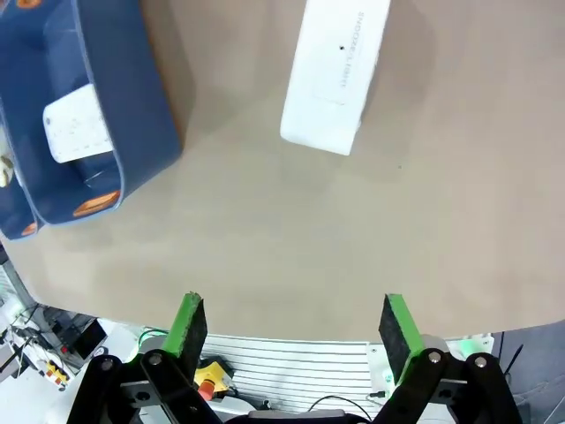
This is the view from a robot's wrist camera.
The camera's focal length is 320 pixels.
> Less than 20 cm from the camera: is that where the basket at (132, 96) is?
nope
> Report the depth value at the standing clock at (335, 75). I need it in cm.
17.4 cm
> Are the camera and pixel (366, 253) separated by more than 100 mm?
yep
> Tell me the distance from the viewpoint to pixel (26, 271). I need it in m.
0.646 m
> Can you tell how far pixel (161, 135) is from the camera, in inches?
11.0 in
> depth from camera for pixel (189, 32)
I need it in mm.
257 mm
